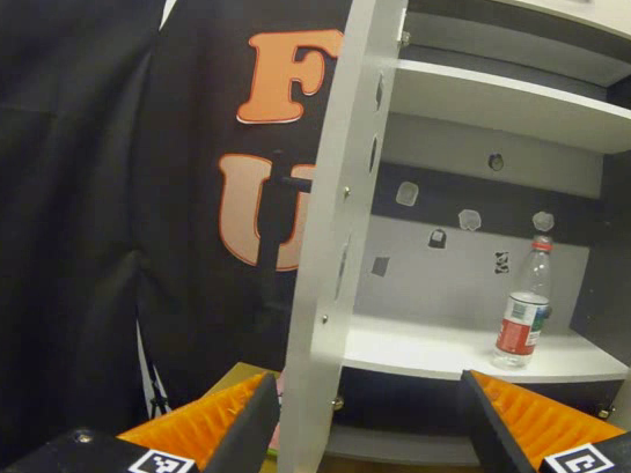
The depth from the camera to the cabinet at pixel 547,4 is 36 cm.
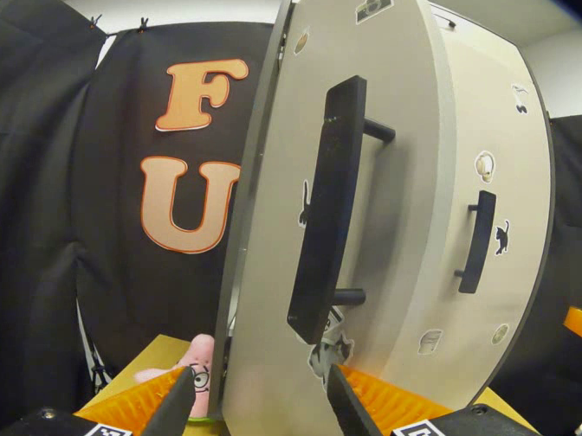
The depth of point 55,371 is 47 cm.
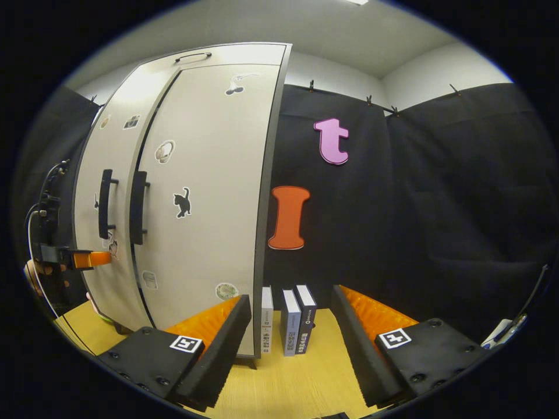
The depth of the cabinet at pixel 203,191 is 31 cm.
